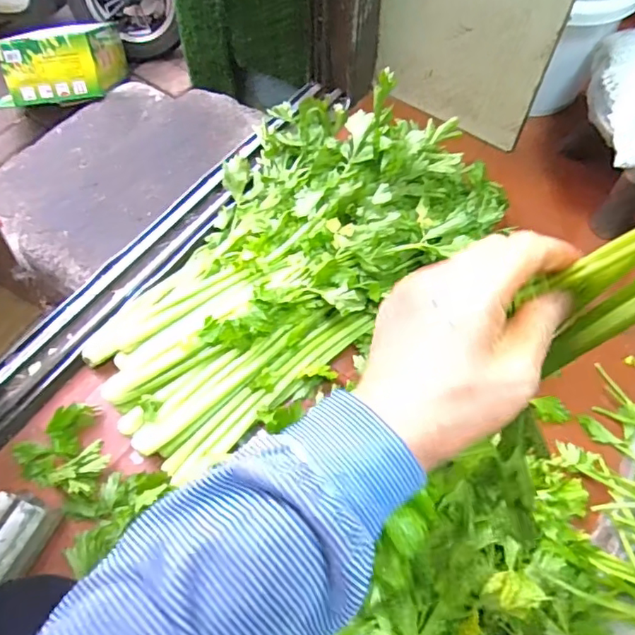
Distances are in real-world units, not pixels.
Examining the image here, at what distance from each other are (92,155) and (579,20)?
113.2 centimetres

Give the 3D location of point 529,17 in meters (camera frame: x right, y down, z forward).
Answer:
(0.295, -0.419, 0.765)

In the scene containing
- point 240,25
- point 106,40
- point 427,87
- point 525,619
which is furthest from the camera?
point 106,40

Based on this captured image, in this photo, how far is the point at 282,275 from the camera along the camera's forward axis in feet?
2.47

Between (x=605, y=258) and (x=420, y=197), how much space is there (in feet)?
1.83

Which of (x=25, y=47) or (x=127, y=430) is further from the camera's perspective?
(x=25, y=47)

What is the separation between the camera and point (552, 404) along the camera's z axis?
2.386ft

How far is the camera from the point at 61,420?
26.93 inches

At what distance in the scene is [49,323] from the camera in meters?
0.79

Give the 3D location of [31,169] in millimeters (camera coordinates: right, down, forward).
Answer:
(-729, -377, 1400)

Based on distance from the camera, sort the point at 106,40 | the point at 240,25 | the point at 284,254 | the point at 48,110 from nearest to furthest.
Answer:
the point at 284,254
the point at 240,25
the point at 106,40
the point at 48,110

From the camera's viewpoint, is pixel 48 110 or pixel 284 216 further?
pixel 48 110

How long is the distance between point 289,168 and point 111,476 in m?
0.51

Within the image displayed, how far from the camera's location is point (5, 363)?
2.495 ft

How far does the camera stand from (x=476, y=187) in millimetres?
815

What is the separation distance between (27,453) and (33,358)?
0.13 metres

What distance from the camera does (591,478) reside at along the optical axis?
0.67 metres

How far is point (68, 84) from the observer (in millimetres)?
1469

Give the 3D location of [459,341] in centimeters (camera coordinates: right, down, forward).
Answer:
(5.6, 0.9, 21.9)

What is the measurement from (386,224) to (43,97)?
47.42 inches

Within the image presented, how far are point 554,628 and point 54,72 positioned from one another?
1.61m

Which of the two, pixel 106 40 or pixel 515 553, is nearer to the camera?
pixel 515 553

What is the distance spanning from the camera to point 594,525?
2.168ft
